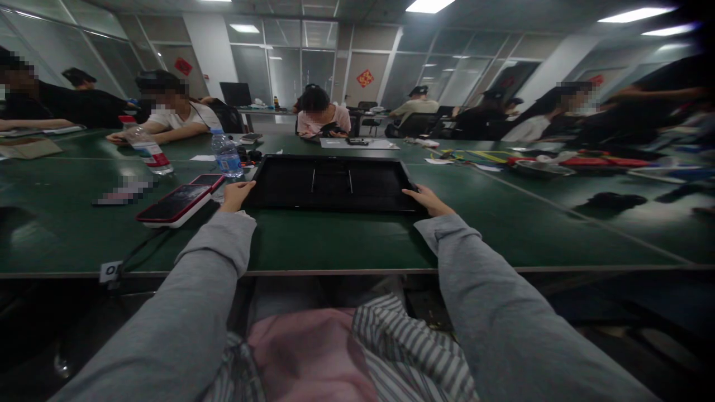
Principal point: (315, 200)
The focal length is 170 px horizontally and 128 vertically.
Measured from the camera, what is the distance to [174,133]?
1072 mm

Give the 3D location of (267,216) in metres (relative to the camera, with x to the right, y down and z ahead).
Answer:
(-0.119, 0.052, 0.426)

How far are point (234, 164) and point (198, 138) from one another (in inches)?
33.34

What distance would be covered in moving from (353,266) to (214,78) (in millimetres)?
6963

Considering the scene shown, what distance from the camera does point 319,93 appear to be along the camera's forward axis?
41.25 inches

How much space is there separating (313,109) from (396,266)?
47.21 inches

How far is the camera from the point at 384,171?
573 millimetres

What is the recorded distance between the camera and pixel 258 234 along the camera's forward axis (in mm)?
358

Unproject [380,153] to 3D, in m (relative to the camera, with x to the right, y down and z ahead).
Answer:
(0.379, -0.364, 1.008)

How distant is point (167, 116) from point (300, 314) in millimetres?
1752

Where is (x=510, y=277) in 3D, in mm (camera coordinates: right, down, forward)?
(276, 144, 244)

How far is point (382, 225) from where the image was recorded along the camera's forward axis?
409 mm

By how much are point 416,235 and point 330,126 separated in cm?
125.7

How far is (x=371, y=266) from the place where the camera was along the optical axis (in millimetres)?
314

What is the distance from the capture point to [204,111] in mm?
1255

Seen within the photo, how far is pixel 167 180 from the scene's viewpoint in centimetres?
62.8

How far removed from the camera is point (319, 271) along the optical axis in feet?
0.98
